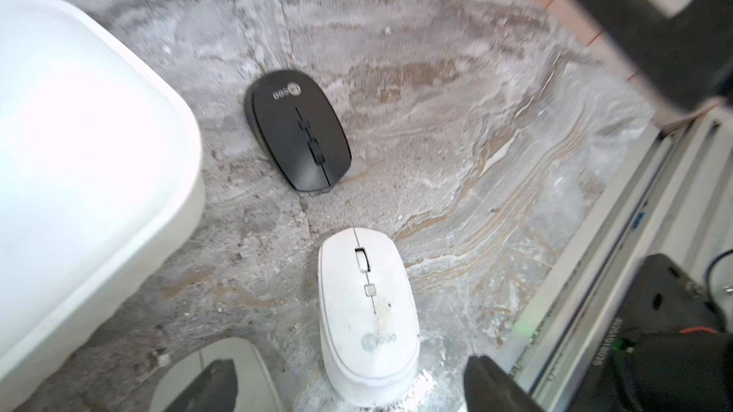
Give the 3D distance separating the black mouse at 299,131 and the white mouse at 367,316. 4.7 inches
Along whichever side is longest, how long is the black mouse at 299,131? 3.5 inches
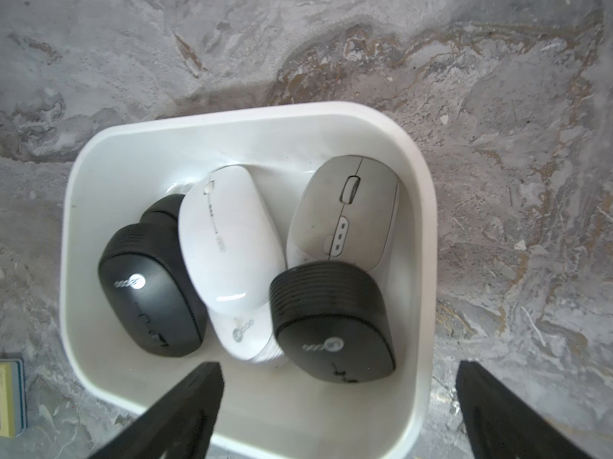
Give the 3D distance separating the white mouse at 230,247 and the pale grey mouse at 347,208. 2.9 inches
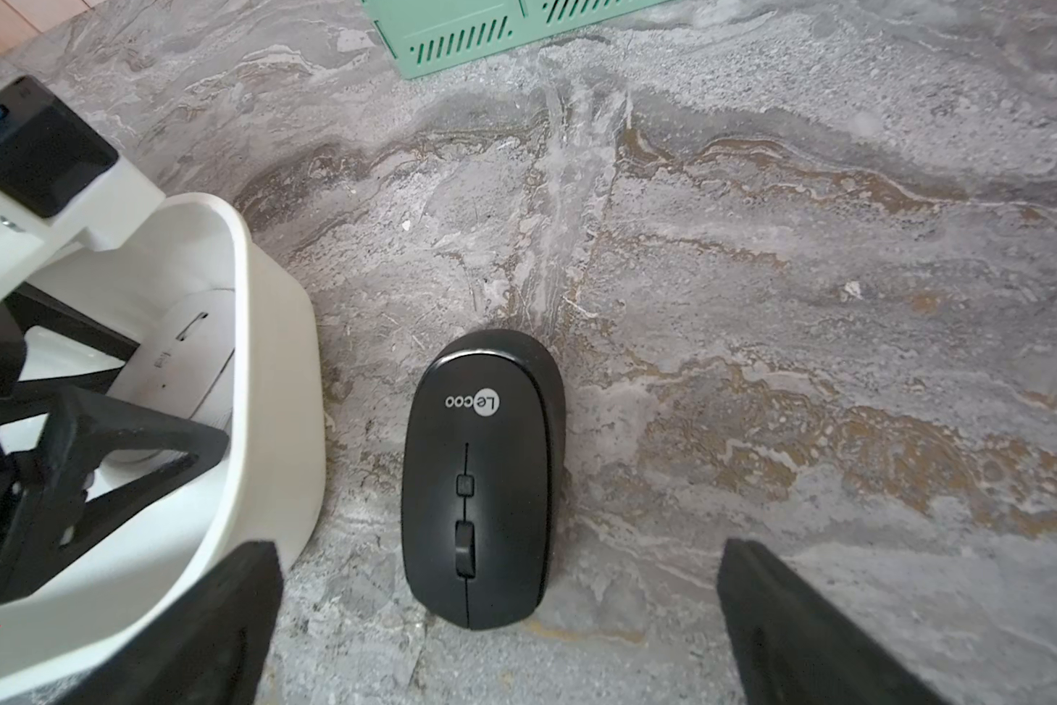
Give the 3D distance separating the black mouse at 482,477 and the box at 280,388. 3.3 inches
